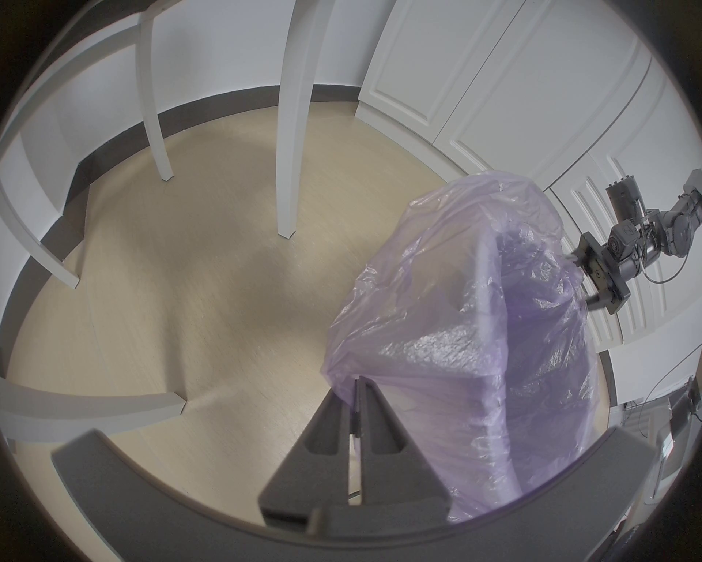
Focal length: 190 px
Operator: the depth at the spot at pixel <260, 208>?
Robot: about 34.6 cm
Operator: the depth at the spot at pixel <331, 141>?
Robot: about 53.8 cm
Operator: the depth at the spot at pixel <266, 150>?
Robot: about 43.1 cm
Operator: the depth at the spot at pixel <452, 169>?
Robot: about 59.4 cm
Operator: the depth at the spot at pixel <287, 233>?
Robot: about 32.3 cm
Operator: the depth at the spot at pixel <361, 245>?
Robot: about 37.8 cm
